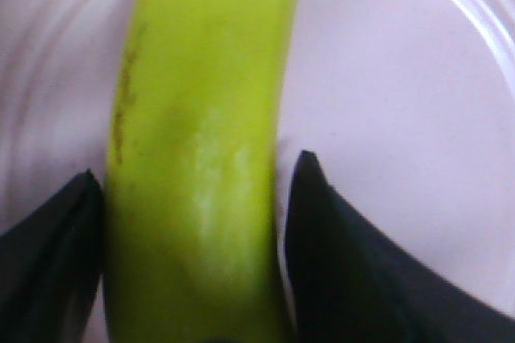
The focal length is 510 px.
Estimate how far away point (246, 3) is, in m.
0.118
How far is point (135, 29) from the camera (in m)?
0.121
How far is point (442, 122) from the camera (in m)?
0.159
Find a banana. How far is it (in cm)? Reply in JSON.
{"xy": [191, 276], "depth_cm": 10.1}
